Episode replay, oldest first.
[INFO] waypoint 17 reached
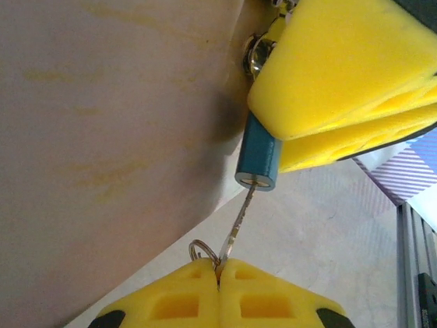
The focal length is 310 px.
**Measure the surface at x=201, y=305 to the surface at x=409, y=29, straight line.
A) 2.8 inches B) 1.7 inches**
A) 2.8 inches

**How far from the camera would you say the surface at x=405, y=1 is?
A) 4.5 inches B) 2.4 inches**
B) 2.4 inches

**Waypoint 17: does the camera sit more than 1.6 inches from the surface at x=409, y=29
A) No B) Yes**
B) Yes

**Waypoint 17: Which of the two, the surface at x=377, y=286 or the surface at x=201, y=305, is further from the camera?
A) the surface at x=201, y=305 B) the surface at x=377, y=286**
B) the surface at x=377, y=286

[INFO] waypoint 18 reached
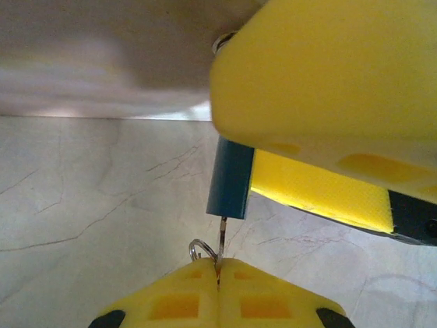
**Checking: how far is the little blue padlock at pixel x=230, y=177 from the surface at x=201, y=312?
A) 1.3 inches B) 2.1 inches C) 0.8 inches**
A) 1.3 inches

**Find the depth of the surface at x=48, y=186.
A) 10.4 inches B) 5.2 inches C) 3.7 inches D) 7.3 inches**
C) 3.7 inches

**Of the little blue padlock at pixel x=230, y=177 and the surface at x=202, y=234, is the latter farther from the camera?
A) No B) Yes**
B) Yes

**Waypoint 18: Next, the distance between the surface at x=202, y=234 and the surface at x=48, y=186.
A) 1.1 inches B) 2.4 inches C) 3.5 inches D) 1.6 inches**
B) 2.4 inches

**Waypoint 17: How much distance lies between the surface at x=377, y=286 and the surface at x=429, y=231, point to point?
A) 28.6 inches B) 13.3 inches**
B) 13.3 inches

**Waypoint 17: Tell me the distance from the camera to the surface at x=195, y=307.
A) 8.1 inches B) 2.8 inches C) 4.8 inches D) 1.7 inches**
B) 2.8 inches

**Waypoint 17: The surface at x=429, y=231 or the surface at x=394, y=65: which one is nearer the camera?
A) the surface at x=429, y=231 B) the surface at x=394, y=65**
B) the surface at x=394, y=65

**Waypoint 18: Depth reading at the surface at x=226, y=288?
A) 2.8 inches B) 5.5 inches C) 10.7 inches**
A) 2.8 inches

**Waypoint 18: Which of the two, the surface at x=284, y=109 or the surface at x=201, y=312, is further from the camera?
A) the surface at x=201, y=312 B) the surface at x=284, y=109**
A) the surface at x=201, y=312

